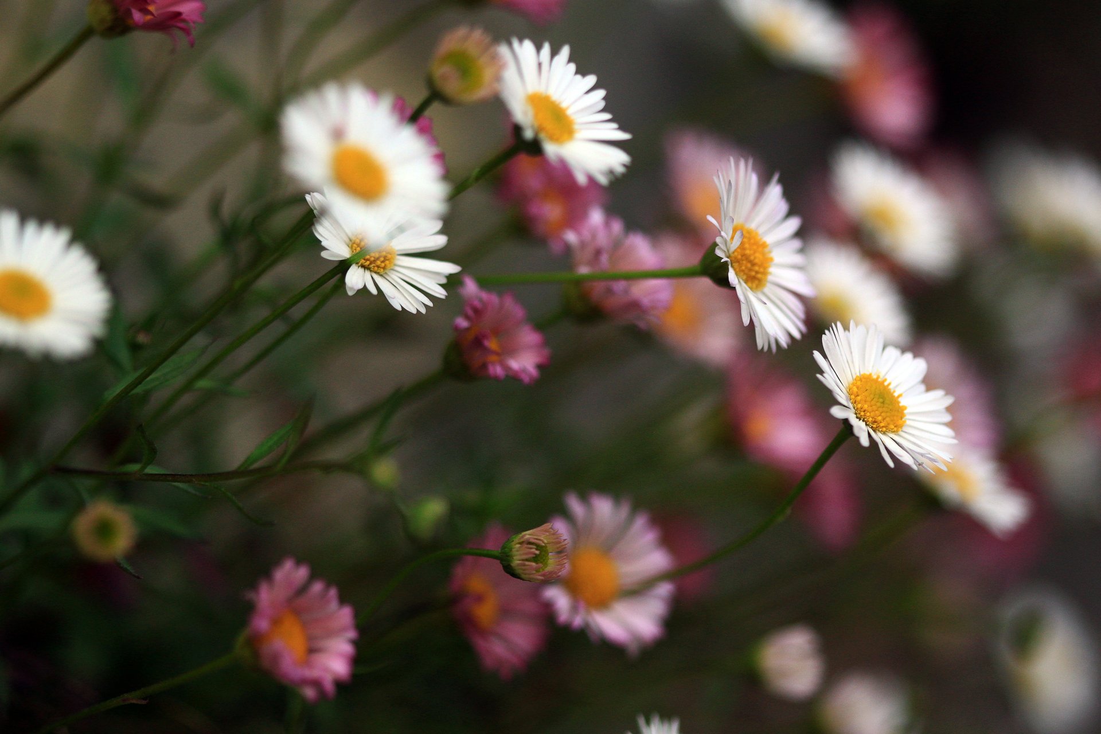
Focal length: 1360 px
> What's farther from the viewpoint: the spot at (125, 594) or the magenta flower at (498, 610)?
the spot at (125, 594)
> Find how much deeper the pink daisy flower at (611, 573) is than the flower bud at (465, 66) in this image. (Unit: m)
0.025m
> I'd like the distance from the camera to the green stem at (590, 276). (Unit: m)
0.145m
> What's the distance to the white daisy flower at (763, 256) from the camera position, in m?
0.149m
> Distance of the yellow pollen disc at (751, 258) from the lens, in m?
0.148m
